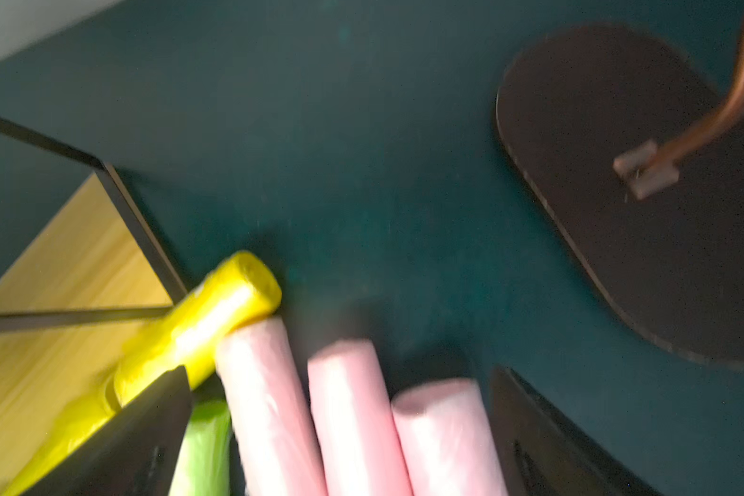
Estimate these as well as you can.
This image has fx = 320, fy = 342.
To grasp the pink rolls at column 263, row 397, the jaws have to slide left.
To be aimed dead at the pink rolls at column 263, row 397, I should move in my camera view down.
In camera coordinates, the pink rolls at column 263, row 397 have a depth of 22.7 centimeters.
